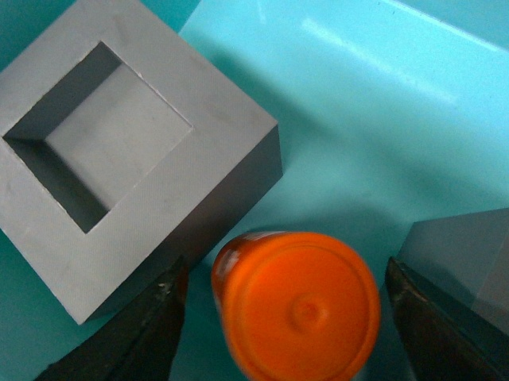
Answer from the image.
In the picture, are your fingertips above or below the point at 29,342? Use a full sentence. In the picture, the fingertips are above the point at 29,342.
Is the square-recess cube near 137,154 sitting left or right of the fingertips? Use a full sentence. In the photo, the square-recess cube near 137,154 is found to the left of the gripper.
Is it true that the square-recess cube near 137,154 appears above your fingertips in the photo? Yes.
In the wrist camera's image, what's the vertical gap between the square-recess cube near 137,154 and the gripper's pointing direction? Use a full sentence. In the gripper's frame, the square-recess cube near 137,154 sits relative to its pointing line, up or down, at 0.9 inches up.
